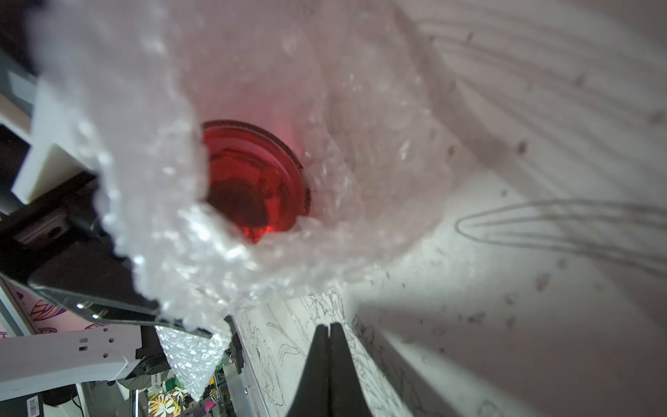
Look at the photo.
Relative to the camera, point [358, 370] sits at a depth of ten centimetres.
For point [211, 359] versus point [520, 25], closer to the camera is point [520, 25].
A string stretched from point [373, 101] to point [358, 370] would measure ten centimetres.
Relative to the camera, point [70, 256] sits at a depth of eleven centimetres.
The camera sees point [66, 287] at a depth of ten centimetres.
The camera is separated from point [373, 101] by six centimetres.
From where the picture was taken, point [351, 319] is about ten centimetres away.
